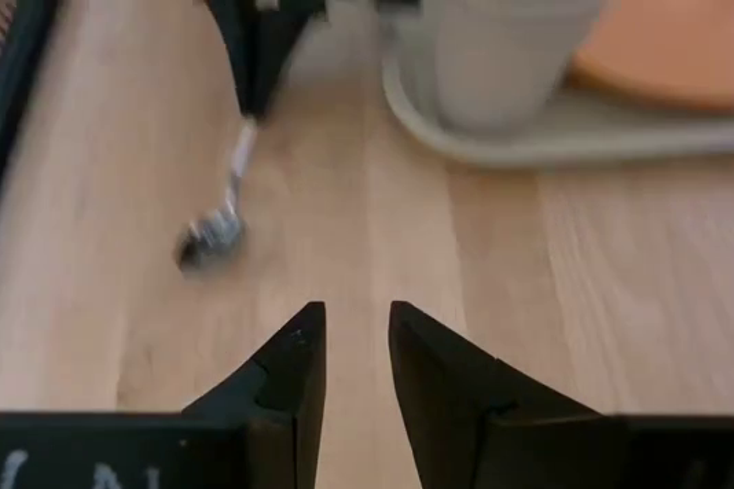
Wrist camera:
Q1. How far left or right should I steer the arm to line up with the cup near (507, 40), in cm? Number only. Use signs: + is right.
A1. +6.8

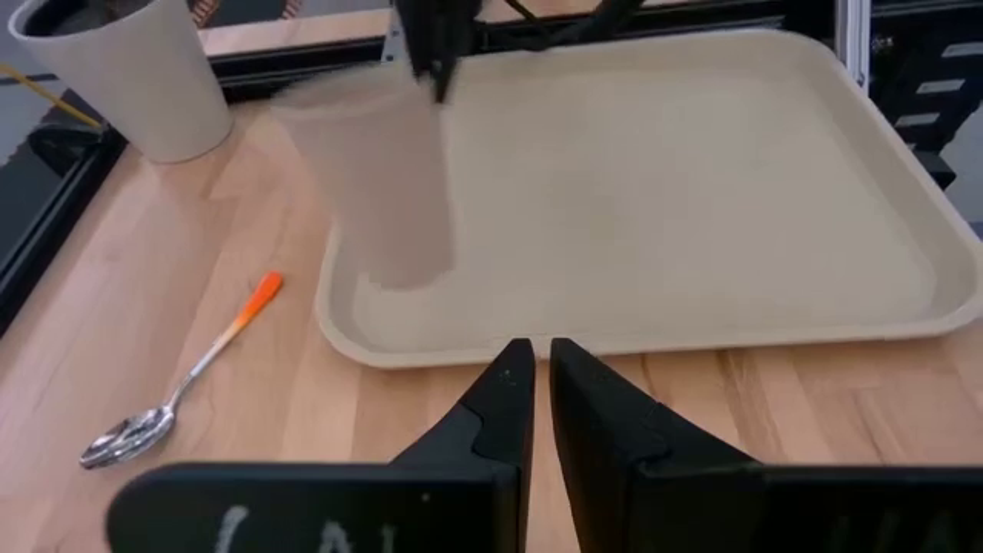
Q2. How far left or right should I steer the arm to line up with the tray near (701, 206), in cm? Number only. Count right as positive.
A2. +15.1

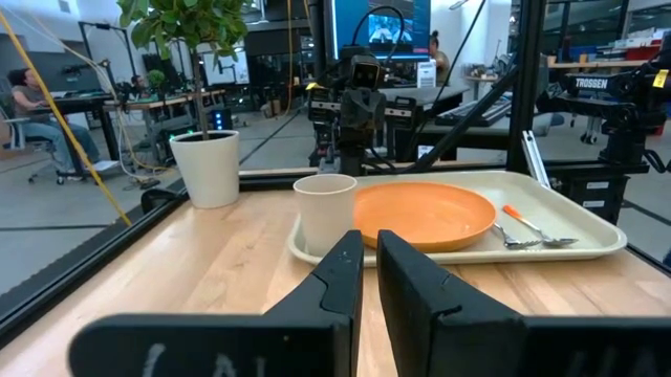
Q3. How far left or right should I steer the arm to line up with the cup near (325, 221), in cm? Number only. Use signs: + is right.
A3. -2.7

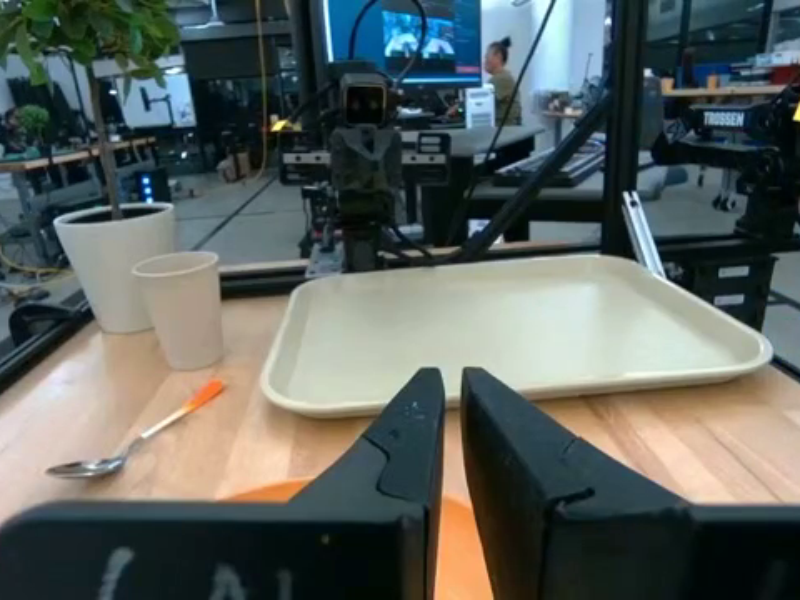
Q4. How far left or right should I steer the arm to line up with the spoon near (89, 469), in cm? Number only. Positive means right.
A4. -23.7

